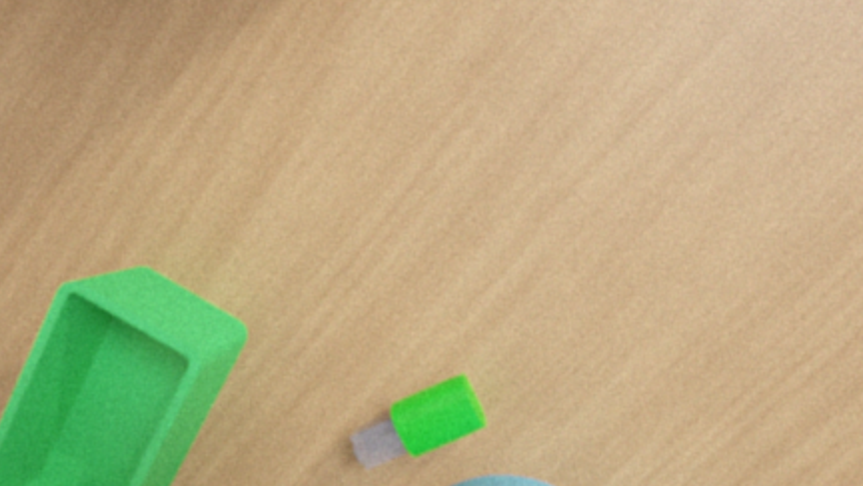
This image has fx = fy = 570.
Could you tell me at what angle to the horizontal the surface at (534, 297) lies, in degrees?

0

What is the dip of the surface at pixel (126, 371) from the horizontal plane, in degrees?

0

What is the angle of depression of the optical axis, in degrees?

82

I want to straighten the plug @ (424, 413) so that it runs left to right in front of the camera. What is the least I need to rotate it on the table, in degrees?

26

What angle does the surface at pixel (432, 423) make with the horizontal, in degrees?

1

